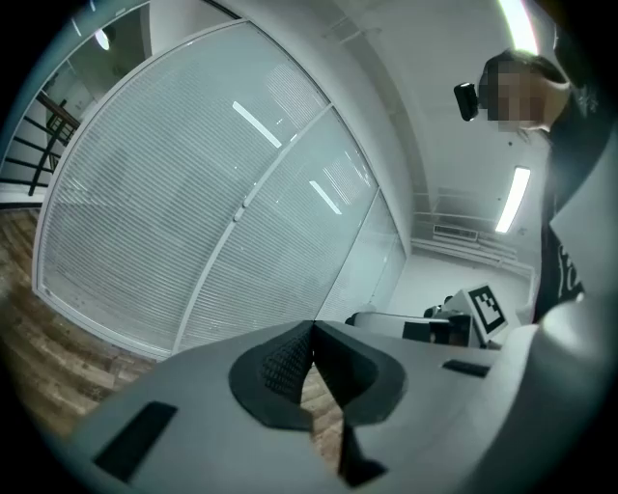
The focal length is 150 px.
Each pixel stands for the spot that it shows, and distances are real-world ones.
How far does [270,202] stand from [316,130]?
857 millimetres

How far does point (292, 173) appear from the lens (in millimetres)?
1122

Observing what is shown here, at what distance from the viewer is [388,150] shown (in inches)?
79.12

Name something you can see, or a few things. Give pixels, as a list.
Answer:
- blinds (145,223)

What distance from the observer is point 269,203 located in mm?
1055

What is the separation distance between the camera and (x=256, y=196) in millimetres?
983

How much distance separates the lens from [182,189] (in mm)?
681

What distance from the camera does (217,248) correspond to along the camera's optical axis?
0.870 metres

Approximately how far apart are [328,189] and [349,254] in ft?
2.704

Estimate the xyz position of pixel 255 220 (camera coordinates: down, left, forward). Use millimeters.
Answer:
(-190, 391, 1012)

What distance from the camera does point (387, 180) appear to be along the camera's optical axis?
2.100m

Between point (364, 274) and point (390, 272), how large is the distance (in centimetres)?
112.6

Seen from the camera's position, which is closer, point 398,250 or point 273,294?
point 273,294

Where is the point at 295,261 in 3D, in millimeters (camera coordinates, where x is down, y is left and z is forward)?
(140, 120, 1302)

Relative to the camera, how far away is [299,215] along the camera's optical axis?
124.3 cm

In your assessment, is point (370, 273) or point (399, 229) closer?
point (370, 273)

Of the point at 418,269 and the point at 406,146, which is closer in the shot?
the point at 406,146

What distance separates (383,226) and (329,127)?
1.689 meters
